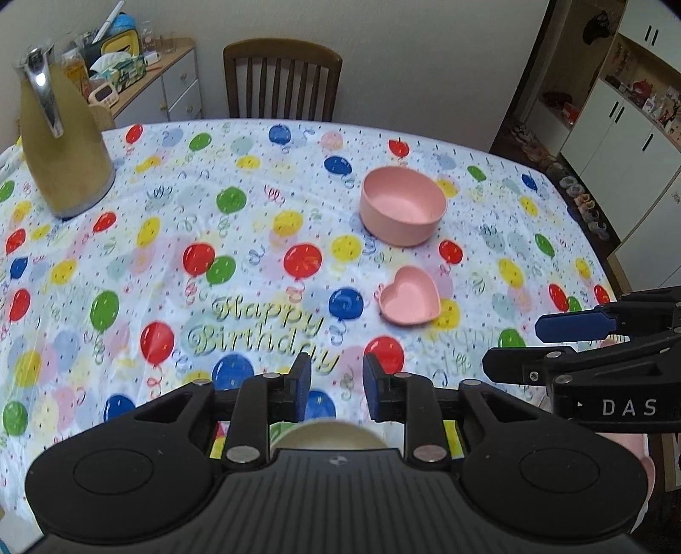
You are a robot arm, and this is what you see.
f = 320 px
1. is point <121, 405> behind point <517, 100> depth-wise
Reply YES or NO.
NO
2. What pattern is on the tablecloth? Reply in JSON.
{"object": "tablecloth", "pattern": "colourful balloons"}
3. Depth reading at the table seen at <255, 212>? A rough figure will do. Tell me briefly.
Maybe 404 mm.
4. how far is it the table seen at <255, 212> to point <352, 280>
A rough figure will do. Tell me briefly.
Approximately 159 mm.
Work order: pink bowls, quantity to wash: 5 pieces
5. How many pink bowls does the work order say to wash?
The work order says to wash 5 pieces.
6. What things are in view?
There is a covered table with pink bowls and a tall jug on it, a chair, cabinets, shoes on the floor and a black gripper.
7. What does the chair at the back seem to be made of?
Dark brown wood
